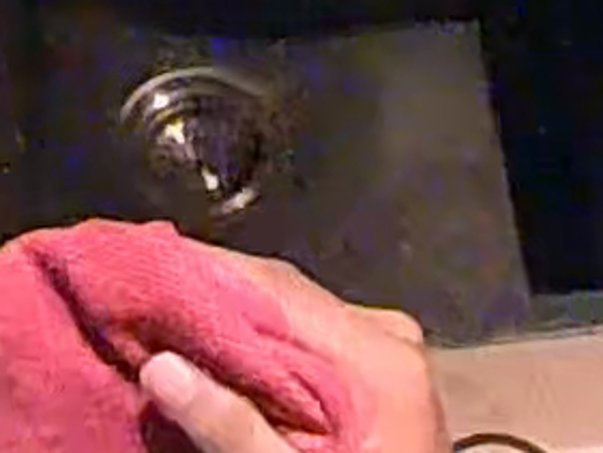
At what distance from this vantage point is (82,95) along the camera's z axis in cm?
105.3

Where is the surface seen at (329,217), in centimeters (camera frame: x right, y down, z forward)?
(2.0, -0.6, 107.0)

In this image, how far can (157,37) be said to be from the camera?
104.8cm

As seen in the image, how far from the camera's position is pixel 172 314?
42.2cm

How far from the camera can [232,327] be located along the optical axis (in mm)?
424

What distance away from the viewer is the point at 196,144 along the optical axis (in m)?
1.067

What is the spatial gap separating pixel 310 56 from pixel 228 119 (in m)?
0.074

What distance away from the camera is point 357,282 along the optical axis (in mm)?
1078

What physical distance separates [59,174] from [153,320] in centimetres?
65.3

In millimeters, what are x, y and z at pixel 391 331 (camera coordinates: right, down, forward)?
(26, 31, 446)

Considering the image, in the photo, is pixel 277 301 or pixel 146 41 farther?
pixel 146 41

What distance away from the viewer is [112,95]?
105.7 cm

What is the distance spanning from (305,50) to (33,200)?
8.78 inches

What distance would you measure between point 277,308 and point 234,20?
640 millimetres

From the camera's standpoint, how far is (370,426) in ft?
1.427

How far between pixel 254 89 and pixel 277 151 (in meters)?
0.048

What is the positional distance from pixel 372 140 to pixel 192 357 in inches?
25.31

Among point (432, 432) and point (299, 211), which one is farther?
point (299, 211)

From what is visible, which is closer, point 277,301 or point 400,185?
point 277,301

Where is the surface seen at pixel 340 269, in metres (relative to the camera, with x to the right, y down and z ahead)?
(0.027, 0.031, 1.078)

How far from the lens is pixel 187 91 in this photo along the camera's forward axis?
41.67 inches
